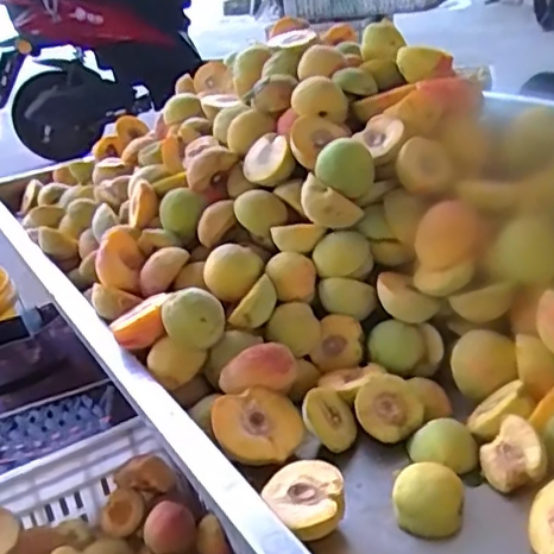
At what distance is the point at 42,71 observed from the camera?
2727mm

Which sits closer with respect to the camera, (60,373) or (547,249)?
(547,249)

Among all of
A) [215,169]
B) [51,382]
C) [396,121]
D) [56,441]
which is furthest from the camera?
[51,382]

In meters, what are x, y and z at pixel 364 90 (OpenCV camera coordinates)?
(0.106, -0.226, 0.834)

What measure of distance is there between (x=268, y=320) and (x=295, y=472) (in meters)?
0.19

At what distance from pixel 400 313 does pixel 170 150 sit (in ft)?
1.31

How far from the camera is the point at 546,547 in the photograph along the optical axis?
468mm

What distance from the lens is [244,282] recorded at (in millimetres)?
733

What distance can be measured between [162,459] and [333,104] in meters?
0.47

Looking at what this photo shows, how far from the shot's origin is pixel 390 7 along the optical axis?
7.338 feet

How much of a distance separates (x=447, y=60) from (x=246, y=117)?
248 millimetres

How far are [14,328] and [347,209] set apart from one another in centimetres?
67.7

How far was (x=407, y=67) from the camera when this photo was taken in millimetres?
788

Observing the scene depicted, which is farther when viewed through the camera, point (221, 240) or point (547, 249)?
point (221, 240)

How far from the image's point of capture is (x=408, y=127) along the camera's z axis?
73.9 cm

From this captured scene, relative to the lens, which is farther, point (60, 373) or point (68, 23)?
point (68, 23)

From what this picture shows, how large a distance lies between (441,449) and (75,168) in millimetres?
823

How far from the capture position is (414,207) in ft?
2.39

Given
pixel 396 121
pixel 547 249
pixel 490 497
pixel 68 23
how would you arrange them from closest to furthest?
pixel 490 497
pixel 547 249
pixel 396 121
pixel 68 23

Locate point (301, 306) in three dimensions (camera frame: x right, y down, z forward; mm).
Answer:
(25, 30, 710)

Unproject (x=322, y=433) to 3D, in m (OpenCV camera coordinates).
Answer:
(0.042, 0.142, 0.631)

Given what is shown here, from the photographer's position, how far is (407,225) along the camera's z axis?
723 millimetres

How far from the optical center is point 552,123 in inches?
29.31
